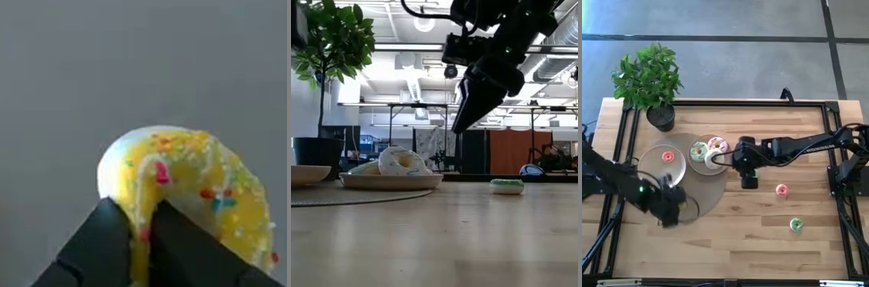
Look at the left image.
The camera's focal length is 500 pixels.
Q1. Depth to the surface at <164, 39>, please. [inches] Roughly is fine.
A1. 7 in

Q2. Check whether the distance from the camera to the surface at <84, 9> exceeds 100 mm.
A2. yes

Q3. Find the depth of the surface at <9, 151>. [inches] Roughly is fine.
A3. 7 in

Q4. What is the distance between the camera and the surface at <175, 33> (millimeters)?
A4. 179 mm

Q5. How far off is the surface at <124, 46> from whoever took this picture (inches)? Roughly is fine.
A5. 7 in

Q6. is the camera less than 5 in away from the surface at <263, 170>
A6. no

